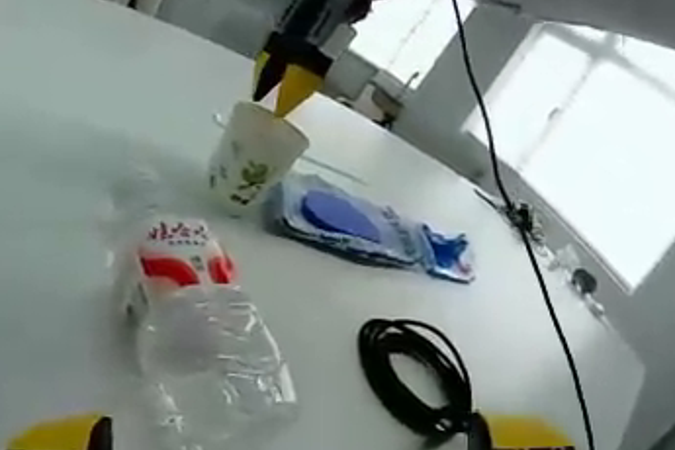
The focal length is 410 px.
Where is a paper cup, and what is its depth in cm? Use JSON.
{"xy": [259, 149], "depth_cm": 31.1}
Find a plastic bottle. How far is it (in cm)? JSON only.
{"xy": [220, 390], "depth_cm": 16.2}
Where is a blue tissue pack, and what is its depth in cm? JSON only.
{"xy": [310, 212], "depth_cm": 41.3}
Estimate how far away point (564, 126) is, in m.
2.245
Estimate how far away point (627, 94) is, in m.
1.866
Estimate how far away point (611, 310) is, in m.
1.797
